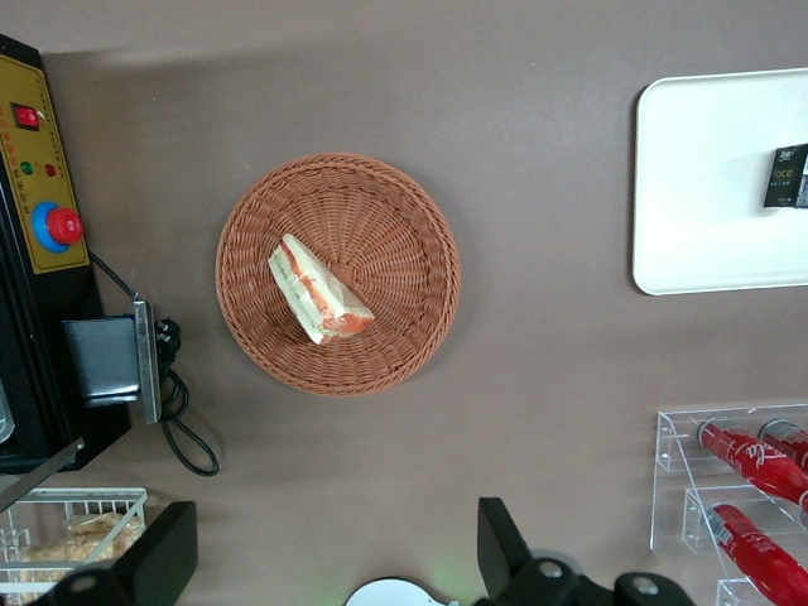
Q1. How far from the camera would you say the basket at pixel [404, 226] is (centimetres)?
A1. 61.5 centimetres

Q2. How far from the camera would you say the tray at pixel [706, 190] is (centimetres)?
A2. 61.8 centimetres

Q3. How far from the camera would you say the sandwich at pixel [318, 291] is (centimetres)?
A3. 54.6 centimetres

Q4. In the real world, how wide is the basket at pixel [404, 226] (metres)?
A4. 0.291 metres

